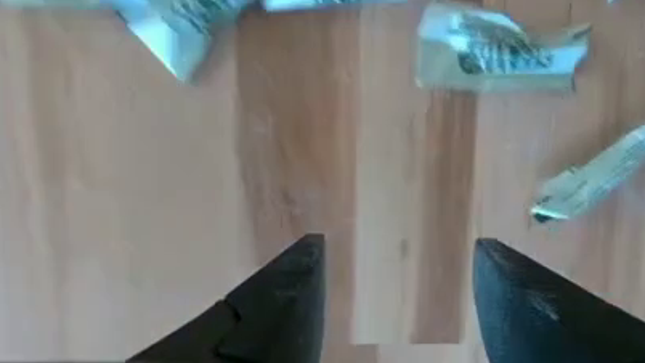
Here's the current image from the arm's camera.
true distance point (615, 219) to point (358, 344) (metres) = 0.112
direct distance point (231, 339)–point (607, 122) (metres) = 0.175
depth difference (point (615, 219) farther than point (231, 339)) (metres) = 0.130
